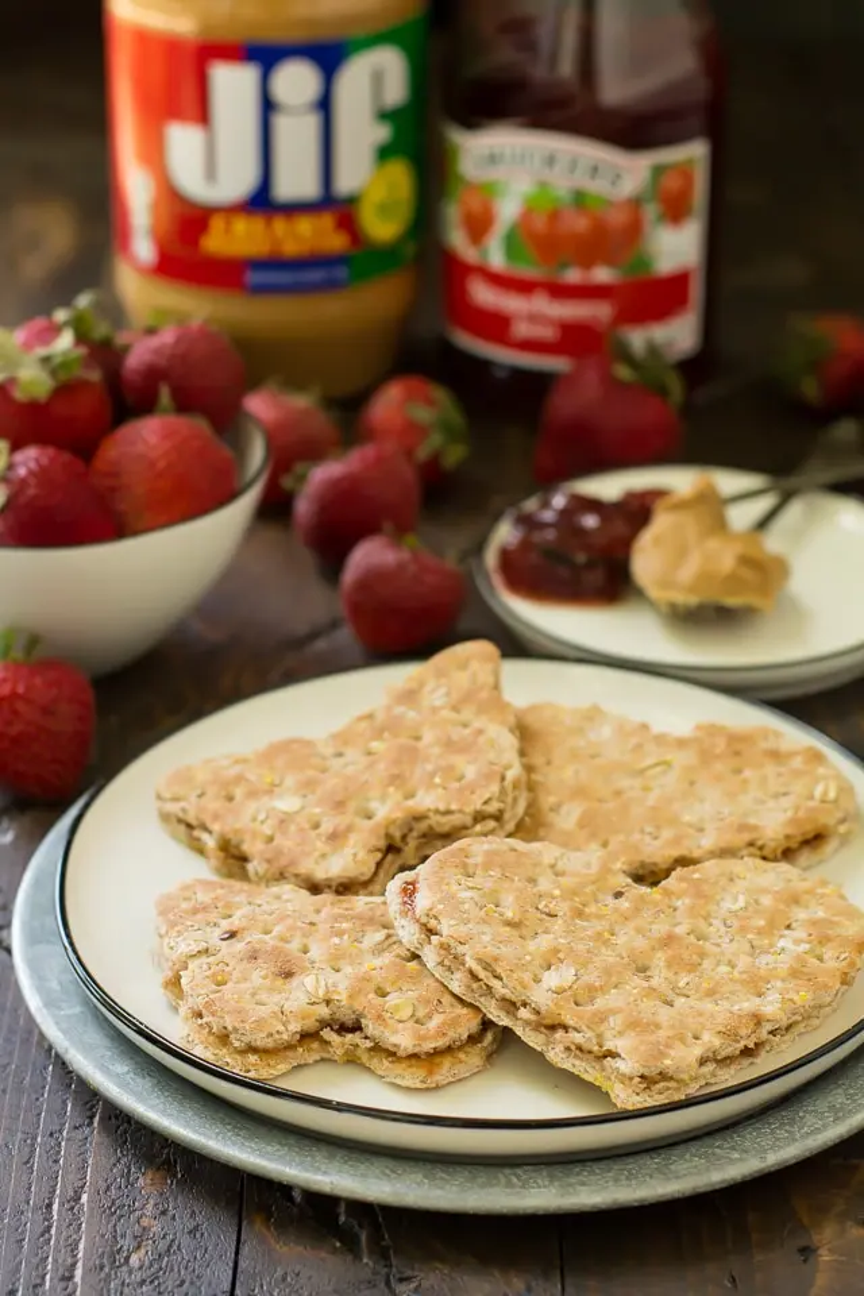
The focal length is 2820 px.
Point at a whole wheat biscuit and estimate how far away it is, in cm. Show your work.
Position in the image: (362, 785)
Edges: (192, 847), (516, 731)
Apparent size = √((516 − 192)² + (847 − 731)²) = 344 px
Real size ≈ 6.8 cm
Distance = focal length × real size / apparent size = 2820 × 6.8 / 344 = 55.7 cm
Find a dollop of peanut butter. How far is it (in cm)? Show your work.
Position in the image: (704, 556)
Edges: (641, 531), (780, 589)
Apparent size = √((780 − 641)² + (589 − 531)²) = 151 px
Real size ≈ 3.4 cm
Distance = focal length × real size / apparent size = 2820 × 3.4 / 151 = 63.5 cm
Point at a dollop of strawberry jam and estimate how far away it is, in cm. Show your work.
Position in the image: (574, 546)
Edges: (501, 575), (666, 493)
Apparent size = √((666 − 501)² + (575 − 493)²) = 184 px
Real size ≈ 4.3 cm
Distance = focal length × real size / apparent size = 2820 × 4.3 / 184 = 65.9 cm
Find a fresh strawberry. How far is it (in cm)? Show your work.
Position in the image: (609, 415)
Edges: (535, 459), (678, 374)
Apparent size = √((678 − 535)² + (459 − 374)²) = 166 px
Real size ≈ 4.3 cm
Distance = focal length × real size / apparent size = 2820 × 4.3 / 166 = 73.0 cm
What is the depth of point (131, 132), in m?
0.74
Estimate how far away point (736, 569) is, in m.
0.64
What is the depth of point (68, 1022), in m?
0.52
